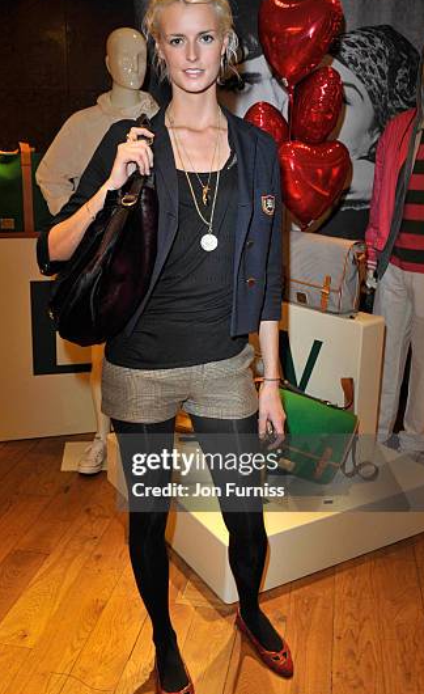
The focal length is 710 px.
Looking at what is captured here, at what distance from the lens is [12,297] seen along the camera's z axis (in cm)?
342

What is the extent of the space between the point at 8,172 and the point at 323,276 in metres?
1.58

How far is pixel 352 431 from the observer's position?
8.00 ft

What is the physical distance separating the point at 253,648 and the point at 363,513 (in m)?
0.67

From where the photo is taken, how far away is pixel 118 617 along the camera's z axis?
218 cm

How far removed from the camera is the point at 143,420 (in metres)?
1.59

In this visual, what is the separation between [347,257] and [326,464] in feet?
2.52

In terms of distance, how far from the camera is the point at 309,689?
1.89m

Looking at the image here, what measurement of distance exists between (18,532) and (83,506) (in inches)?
11.8

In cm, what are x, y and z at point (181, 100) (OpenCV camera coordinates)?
(-7, -54, 154)

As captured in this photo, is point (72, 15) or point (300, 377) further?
point (72, 15)

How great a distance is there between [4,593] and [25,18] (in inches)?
123

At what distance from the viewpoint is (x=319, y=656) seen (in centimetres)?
202

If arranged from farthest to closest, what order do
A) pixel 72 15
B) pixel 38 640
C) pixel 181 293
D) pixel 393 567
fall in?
pixel 72 15, pixel 393 567, pixel 38 640, pixel 181 293

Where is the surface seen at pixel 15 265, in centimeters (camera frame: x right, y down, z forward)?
(-95, -39, 339)

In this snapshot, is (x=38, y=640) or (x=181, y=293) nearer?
(x=181, y=293)

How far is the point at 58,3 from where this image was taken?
389 cm

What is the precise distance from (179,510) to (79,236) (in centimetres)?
133

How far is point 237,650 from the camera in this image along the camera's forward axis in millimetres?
2035

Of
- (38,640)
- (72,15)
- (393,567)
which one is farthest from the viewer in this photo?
(72,15)

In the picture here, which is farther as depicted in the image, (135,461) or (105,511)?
(105,511)

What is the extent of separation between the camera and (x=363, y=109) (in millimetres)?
3863

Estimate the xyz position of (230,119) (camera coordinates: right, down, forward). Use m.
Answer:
(0.04, -0.52, 1.63)
